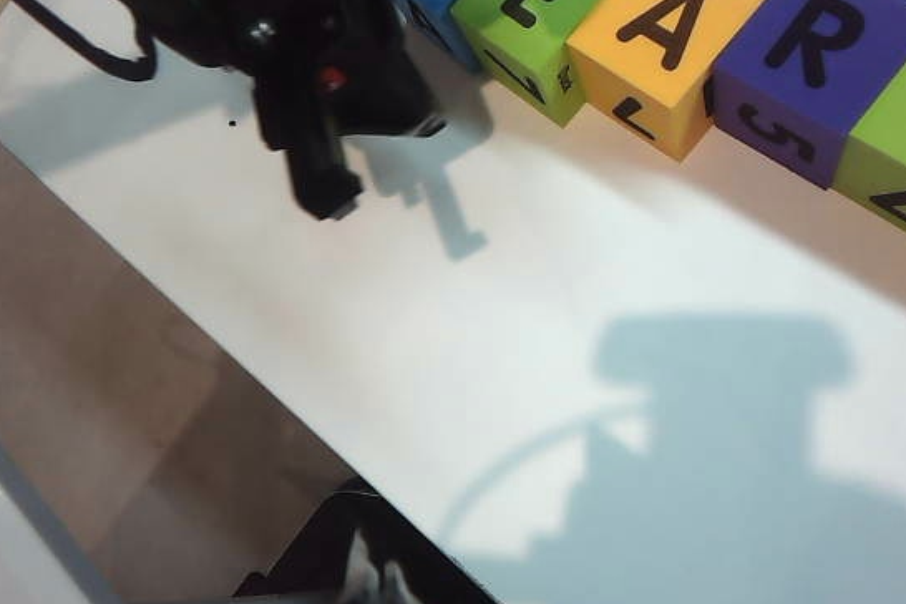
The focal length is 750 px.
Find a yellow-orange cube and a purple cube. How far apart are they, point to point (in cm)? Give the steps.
Yellow-orange cube: pixel (644, 48), depth ≈ 27.3 cm
Purple cube: pixel (813, 57), depth ≈ 25.2 cm
Gap across the image ≈ 5.1 cm
Depth gap = 27.3 − 25.2 = 2.1 cm
Distance = √(gap across the image² + depth gap²) = √(5.1² + 2.1²) = 5.5 cm
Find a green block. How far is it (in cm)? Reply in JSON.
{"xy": [518, 12], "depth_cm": 29.4}
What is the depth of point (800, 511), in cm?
27.0
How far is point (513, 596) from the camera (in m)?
0.298
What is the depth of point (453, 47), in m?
0.334
